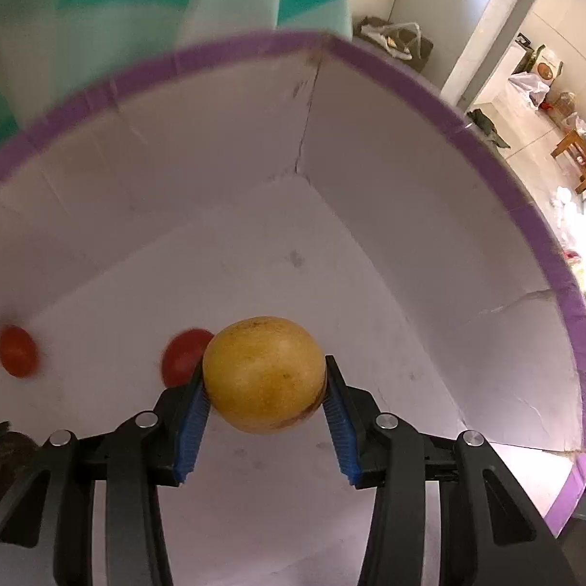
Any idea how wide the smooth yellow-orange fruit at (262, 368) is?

Roughly 0.043 m.

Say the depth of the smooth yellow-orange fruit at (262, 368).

Roughly 0.092 m.

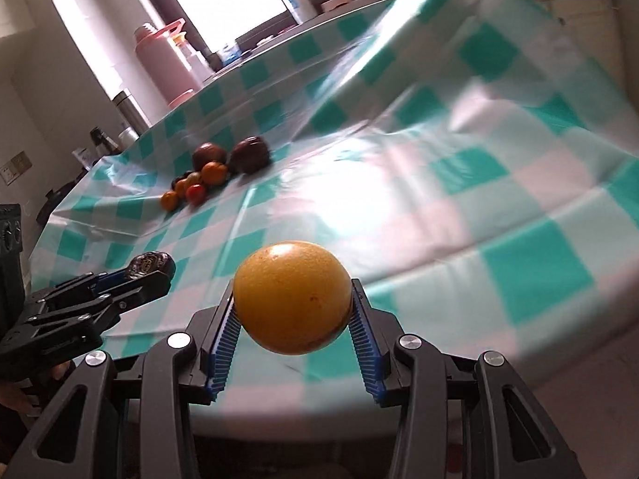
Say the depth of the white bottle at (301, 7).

Roughly 0.915 m.

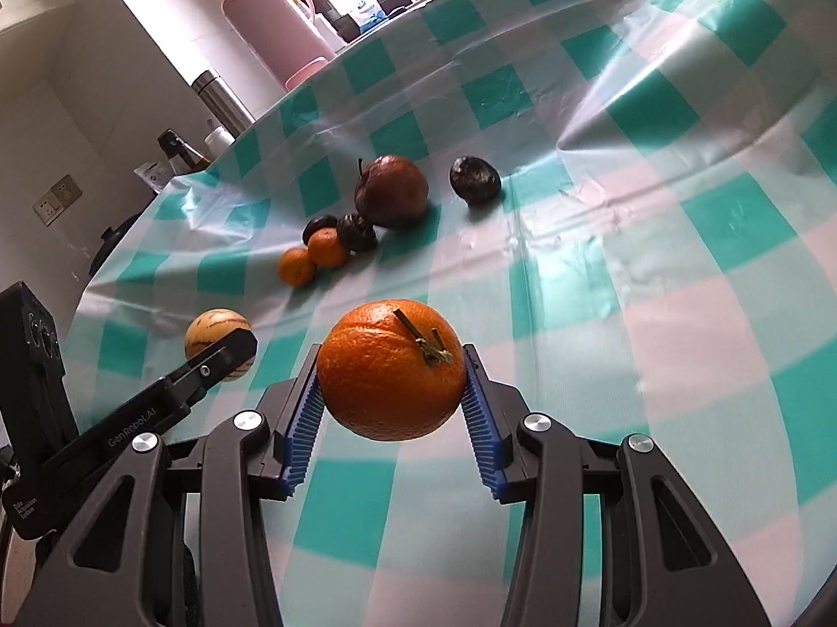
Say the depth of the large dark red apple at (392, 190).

Roughly 0.285 m.

